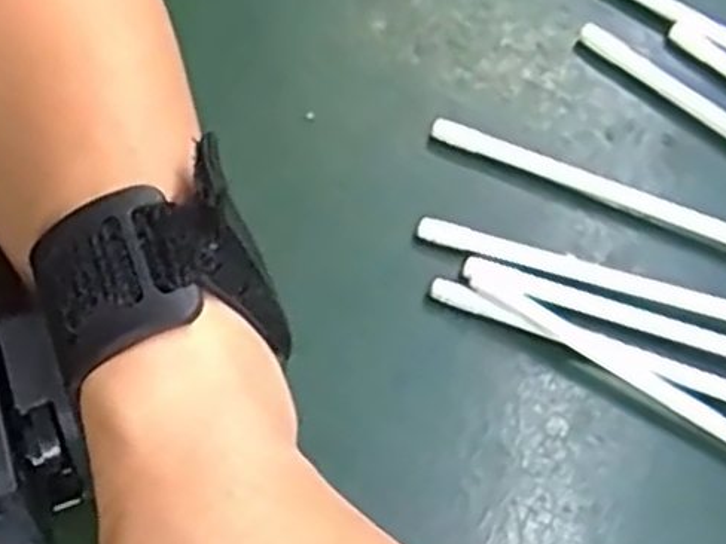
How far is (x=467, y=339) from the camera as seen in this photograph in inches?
11.63

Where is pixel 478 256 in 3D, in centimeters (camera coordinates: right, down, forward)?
(3.2, -0.4, 30.3)

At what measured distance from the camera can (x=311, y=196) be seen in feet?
1.023

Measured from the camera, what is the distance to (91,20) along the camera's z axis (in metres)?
0.244

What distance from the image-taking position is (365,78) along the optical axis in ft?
1.091

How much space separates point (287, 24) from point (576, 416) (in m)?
0.151

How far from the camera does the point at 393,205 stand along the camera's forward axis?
0.311 meters

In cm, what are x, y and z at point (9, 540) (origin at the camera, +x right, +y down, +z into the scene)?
(-7.4, 5.6, 20.6)

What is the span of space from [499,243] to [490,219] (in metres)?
0.011

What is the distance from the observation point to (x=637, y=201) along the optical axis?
319mm

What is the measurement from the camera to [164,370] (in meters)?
0.193

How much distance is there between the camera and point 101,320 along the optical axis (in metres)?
0.194

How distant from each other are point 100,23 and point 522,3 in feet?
0.518

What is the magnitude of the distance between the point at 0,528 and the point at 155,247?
0.219 ft

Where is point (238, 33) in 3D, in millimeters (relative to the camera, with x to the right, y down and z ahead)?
(-40, -74, 332)

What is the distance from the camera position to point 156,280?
0.198m

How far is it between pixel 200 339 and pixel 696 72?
0.692 feet

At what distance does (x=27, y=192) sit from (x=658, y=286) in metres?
0.176
